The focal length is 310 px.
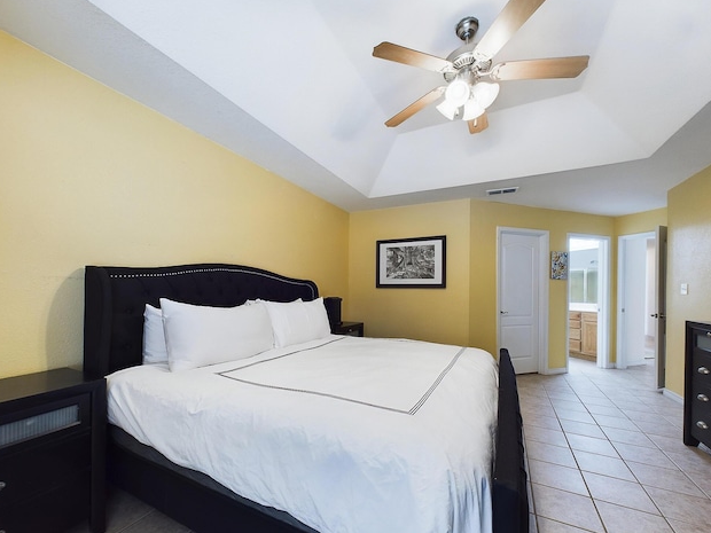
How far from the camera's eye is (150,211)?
6.96 ft

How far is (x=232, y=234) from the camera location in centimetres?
272

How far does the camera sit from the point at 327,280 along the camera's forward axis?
4088mm

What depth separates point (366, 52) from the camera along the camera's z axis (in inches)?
88.2

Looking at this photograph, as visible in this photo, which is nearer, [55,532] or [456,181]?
[55,532]

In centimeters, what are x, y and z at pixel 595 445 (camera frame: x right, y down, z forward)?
(187, 139, 243)

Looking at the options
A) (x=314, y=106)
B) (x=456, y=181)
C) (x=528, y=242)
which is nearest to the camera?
(x=314, y=106)

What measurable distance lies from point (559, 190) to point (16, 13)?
4.45 m

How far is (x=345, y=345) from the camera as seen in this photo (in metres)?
2.55

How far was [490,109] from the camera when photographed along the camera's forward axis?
9.70ft

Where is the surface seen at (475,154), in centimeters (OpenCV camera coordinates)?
(124, -117, 326)

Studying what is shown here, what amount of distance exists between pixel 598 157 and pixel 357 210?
276cm

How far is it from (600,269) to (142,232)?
5.92m

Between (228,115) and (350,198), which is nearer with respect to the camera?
(228,115)

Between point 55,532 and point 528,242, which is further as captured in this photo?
point 528,242

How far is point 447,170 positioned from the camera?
11.3 ft

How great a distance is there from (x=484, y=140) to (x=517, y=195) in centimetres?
102

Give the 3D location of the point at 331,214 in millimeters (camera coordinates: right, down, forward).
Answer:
(-322, -695, 4215)

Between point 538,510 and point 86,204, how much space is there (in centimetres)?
312

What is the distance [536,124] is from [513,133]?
195 millimetres

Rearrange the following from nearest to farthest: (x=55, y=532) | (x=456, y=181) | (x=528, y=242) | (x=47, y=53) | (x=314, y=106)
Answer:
(x=55, y=532), (x=47, y=53), (x=314, y=106), (x=456, y=181), (x=528, y=242)

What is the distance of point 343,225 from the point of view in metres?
4.52

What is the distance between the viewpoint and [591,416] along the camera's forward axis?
2.96 metres
